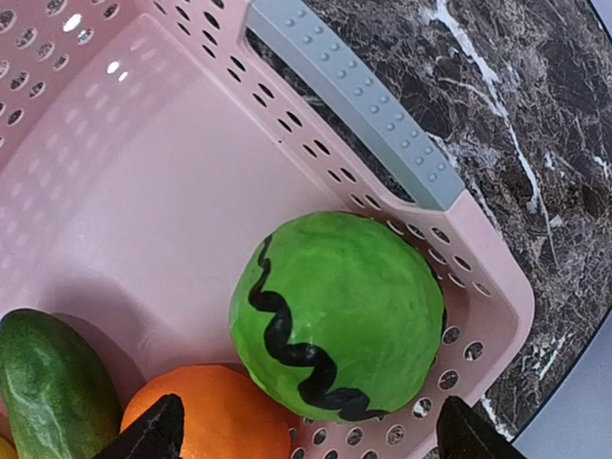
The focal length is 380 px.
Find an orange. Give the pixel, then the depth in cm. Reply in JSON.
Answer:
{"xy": [220, 431], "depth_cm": 12.5}

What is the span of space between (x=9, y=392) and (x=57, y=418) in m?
0.025

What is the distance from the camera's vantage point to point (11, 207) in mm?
146

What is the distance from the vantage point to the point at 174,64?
15.5 cm

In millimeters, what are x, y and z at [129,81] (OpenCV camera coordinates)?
(-80, -66, 151)

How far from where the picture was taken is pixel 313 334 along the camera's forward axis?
0.107 m

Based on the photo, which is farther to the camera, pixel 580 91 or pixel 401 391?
pixel 580 91

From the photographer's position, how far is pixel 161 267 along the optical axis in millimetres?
167

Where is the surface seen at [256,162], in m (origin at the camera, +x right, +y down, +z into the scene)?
(-0.022, -0.030, 0.170)

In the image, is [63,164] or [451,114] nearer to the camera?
[63,164]

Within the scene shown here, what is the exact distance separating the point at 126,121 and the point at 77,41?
4.3 cm

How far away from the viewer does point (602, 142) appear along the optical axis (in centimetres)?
22.9

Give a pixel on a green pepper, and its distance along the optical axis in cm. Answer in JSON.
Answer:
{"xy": [52, 397], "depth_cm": 11.8}

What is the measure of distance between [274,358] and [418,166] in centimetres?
7.0

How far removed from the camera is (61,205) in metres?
0.152

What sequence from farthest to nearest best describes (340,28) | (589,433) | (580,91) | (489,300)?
(589,433)
(580,91)
(340,28)
(489,300)

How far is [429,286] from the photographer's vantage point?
0.123 m

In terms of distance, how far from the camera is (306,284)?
11.1 centimetres

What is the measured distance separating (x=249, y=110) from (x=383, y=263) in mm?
93

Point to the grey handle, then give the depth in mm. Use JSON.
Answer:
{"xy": [354, 101], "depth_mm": 96}
